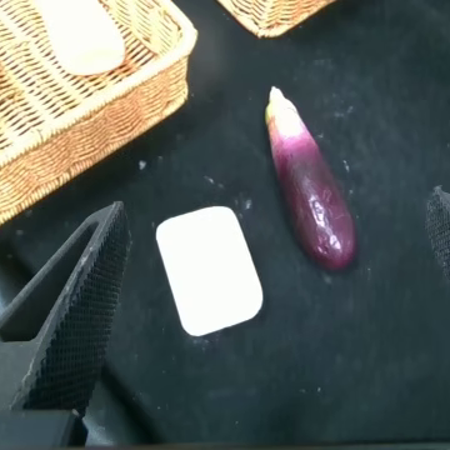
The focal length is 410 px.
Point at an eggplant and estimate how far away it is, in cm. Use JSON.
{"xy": [323, 224], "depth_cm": 29.9}
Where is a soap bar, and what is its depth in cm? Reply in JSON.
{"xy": [209, 266], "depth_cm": 28.2}
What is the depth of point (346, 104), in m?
0.388
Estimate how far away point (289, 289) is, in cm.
31.0
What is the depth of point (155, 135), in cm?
33.6
